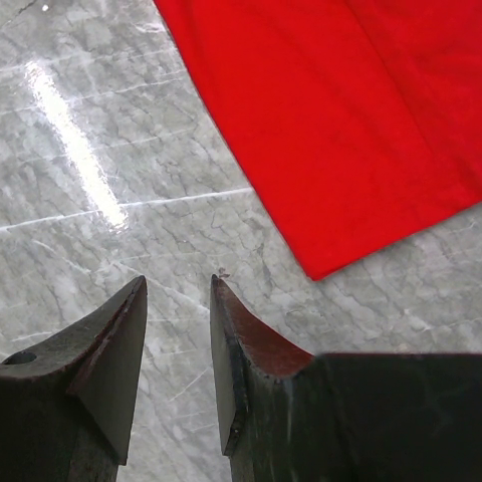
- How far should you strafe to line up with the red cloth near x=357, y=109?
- 10.0cm to the right
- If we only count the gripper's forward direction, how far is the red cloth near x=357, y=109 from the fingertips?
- 12.0cm
